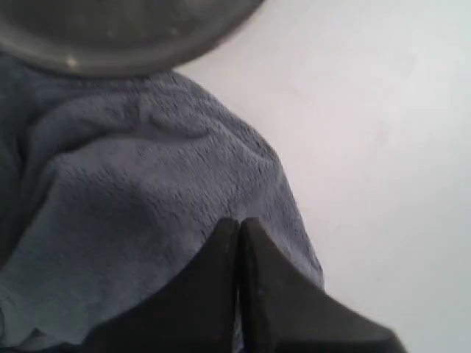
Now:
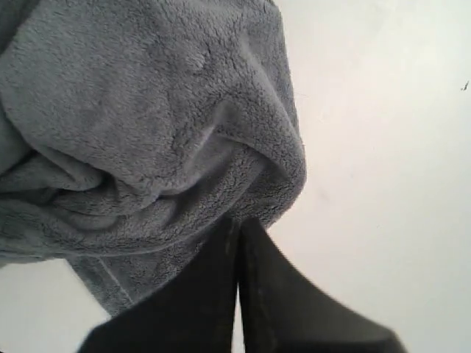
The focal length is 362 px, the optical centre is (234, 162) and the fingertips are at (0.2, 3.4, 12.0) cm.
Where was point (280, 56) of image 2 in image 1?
[283, 195]
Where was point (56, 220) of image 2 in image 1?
out of view
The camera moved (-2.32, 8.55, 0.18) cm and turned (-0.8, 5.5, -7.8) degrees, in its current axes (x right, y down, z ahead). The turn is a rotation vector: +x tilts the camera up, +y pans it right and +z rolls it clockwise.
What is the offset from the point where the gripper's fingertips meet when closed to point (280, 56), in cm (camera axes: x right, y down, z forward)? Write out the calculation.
In image 1: (283, 195)
Lens distortion: small
Corrected for the turn = (283, 195) rotated by (0.8, -5.5, 7.8) degrees = (243, 194)
Shift in y = 194 - 56 = 138 px
Pixels from centre = 194 - 162 = 32 px
Depth = (focal length * move down - pixels from centre * move ahead) / shift = (362 * 8.55 - 32 * 0.18) / 138 = (3095.1 - 5.76) / 138 = 3089.34 / 138 = 22.4 cm
Right of the camera = (x - centre x) * depth / focal length = (280 - 234) * 22.4 / 362 = 2.8 cm
Down from the camera = (y - centre y) * depth / focal length = (56 - 162) * 22.4 / 362 = -6.6 cm
Offset = (right, down, depth) - fingertips = (2.8, -6.6, 22.4) - (0.2, 3.4, 12.0) = (2.6, -10.0, 10.4) cm
Would the fingertips close on that exact spot? no
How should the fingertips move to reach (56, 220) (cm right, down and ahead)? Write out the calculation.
In image 1: out of view, so can't triangulate
Estimated depth: about 22.5 cm
Right of the camera = (x - centre x) * depth / focal length = (56 - 234) * 22.5 / 362 = -11.1 cm
Down from the camera = (y - centre y) * depth / focal length = (220 - 162) * 22.5 / 362 = 3.6 cm
Offset = (right, down, depth) - fingertips = (-11.1, 3.6, 22.5) - (0.2, 3.4, 12.0) = (-11.3, 0.2, 10.5) cm
Would the fingertips close on that exact spot? no
